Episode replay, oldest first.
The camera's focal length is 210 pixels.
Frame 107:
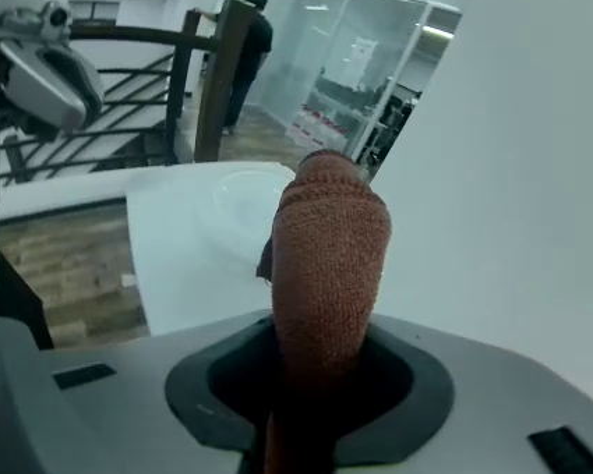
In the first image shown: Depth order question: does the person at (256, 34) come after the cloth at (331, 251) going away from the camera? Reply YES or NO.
YES.
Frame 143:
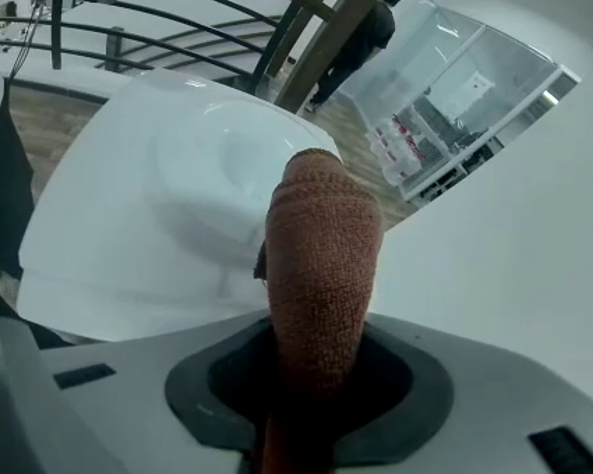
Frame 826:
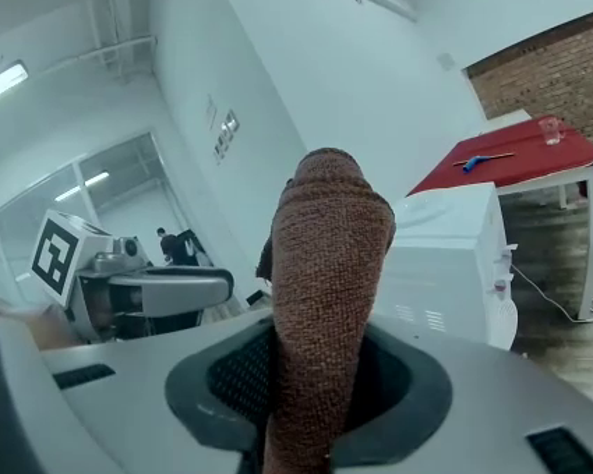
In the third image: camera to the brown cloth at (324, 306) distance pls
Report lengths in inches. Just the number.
2.2
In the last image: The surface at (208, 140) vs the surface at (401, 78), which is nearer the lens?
surface at (401, 78)
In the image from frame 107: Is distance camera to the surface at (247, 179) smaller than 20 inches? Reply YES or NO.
YES.
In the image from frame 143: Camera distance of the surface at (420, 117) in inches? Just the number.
88.7
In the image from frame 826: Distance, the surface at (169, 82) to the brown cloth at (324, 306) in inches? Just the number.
92.0
